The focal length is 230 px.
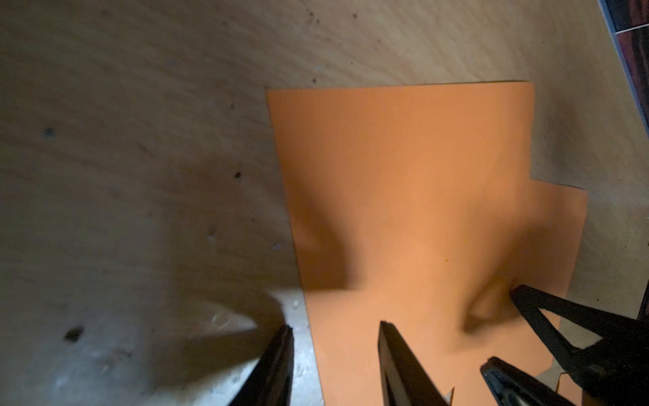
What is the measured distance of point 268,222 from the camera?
0.287 ft

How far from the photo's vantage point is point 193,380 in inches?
3.26

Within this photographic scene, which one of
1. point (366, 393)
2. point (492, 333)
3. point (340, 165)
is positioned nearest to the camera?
point (340, 165)

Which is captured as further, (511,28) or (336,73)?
(511,28)

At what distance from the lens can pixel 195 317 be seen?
8.0 centimetres

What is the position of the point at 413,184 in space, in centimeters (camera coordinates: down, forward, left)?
(-1.0, 12.0, -4.2)

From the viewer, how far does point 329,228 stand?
10.0 centimetres

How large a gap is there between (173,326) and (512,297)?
0.233m

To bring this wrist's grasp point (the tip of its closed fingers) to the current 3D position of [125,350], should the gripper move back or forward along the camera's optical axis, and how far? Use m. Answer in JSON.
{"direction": "back", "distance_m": 0.023}

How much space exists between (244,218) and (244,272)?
0.065ft

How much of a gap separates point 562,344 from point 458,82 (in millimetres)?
186

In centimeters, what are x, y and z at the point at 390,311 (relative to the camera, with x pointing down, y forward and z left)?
(5.4, 12.5, -3.2)

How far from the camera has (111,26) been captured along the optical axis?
6.1 cm

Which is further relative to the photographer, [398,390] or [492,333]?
[492,333]

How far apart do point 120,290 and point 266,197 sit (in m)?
0.051

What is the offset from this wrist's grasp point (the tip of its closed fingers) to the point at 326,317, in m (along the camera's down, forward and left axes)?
(-0.002, 0.011, 0.003)

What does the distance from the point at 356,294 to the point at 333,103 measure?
3.29 inches

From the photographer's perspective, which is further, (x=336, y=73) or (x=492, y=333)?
(x=492, y=333)

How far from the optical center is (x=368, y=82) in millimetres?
99

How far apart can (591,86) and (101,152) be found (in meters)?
0.345

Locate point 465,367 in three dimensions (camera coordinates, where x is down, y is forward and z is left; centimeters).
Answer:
(11.4, 17.0, -9.9)

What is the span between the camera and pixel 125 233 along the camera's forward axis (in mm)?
68

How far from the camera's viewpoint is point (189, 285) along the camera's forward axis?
3.06 inches

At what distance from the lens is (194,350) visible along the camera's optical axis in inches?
3.20

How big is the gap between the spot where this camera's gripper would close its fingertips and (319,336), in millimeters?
14

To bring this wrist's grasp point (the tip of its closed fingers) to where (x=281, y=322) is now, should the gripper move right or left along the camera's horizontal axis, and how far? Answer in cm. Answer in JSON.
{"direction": "left", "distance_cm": 2.2}

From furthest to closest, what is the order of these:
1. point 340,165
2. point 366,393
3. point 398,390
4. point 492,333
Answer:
1. point 492,333
2. point 366,393
3. point 340,165
4. point 398,390
